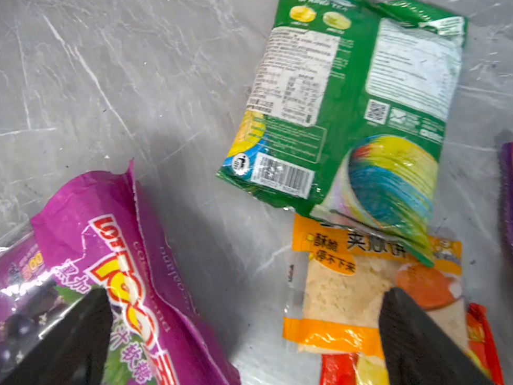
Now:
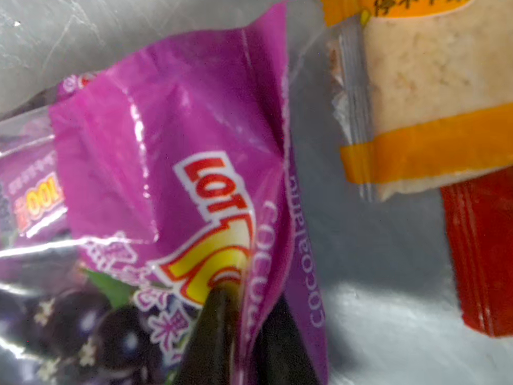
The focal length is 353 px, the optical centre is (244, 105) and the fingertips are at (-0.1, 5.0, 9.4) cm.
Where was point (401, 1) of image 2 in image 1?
[328, 258]
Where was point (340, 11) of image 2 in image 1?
[300, 246]
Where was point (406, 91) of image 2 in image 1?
[320, 303]
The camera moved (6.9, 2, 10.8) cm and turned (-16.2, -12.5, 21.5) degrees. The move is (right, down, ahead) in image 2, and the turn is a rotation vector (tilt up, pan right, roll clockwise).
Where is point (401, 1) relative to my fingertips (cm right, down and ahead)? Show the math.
Same point in image 1: (328, 258)
Lens distortion: small, but non-square pixels can throw off triangulation
Depth ≈ 9.2 cm
Right of the camera = (x - centre x) · depth / focal length = (401 - 244) · 9.2 / 353 = 4.1 cm
Down from the camera = (y - centre y) · depth / focal length = (1 - 105) · 9.2 / 353 = -2.7 cm
From the fingertips = (right, down, depth) - fingertips = (4.1, -2.7, 9.2) - (-0.1, 5.0, 9.4) = (4.2, -7.7, -0.2) cm
If I closed now, would that point be between the fingertips? no
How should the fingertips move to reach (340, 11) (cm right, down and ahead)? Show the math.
Same point in image 1: (300, 246)
Lens distortion: small, but non-square pixels can throw off triangulation
Depth ≈ 10.7 cm
Right of the camera = (x - centre x) · depth / focal length = (340 - 244) · 10.7 / 353 = 2.9 cm
Down from the camera = (y - centre y) · depth / focal length = (11 - 105) · 10.7 / 353 = -2.8 cm
From the fingertips = (right, down, depth) - fingertips = (2.9, -2.8, 10.7) - (-0.1, 5.0, 9.4) = (3.0, -7.8, 1.3) cm
If I closed now, would that point be between the fingertips? no
